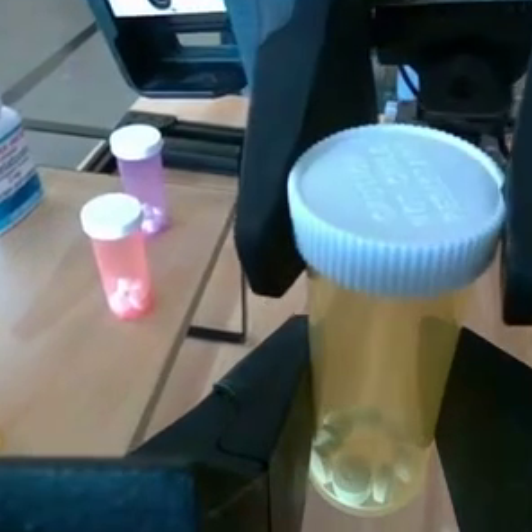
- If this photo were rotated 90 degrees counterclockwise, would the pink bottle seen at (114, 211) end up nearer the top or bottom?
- Bottom.
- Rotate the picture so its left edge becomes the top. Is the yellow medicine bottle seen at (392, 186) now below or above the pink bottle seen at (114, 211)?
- Below.
